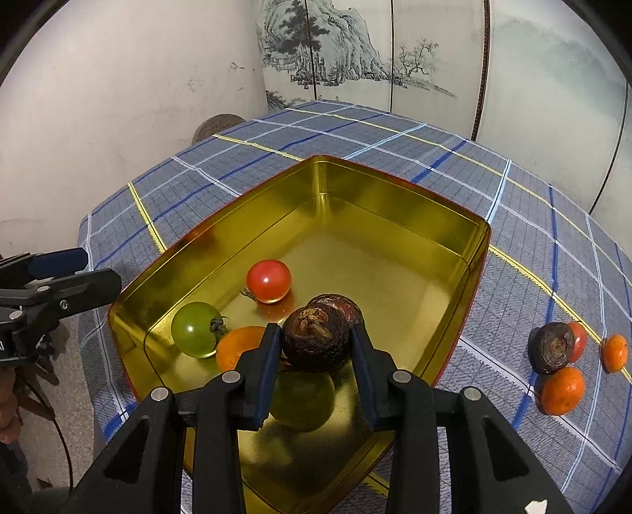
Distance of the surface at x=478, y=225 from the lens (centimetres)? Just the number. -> 15.3
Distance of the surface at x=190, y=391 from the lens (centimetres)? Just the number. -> 7.1
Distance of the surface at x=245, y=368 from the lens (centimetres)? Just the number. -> 8.3
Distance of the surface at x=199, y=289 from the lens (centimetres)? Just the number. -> 18.6
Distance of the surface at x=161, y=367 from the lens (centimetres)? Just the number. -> 14.4
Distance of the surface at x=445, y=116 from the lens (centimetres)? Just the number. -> 66.6
